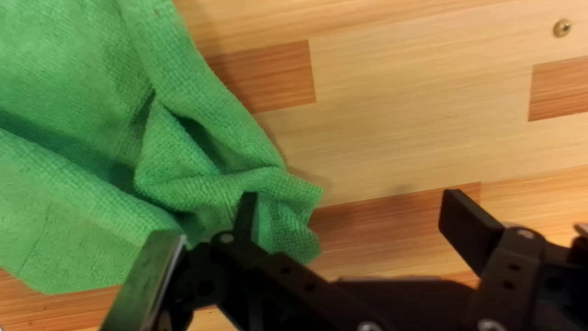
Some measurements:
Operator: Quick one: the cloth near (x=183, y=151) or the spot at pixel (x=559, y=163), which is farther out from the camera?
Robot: The spot at pixel (x=559, y=163)
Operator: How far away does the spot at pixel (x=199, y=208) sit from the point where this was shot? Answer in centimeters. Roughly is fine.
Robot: 16 cm
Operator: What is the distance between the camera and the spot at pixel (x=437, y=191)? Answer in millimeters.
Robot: 185 mm
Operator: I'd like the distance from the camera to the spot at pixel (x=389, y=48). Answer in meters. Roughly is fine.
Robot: 0.16 m
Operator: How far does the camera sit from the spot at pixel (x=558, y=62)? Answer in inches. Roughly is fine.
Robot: 6 in
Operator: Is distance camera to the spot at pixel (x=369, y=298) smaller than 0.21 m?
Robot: Yes
